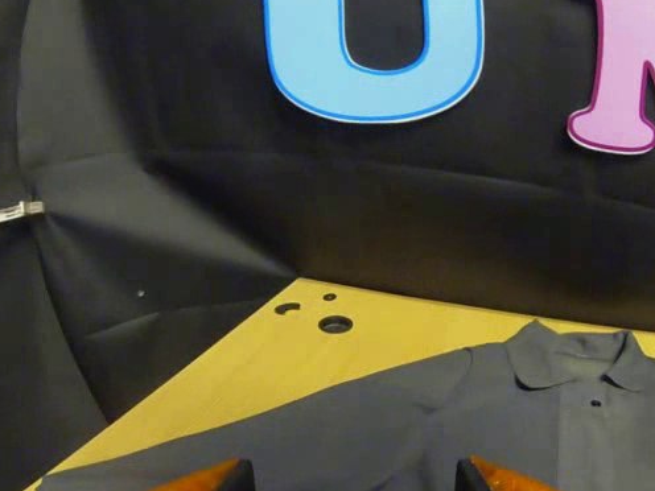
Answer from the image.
point <561, 449>-to-point <102, 342> depth gap:
381 mm
point <112, 429> distance from point <102, 342>:
352 mm
which farther point <387, 271> or point <112, 429>:
point <387, 271>
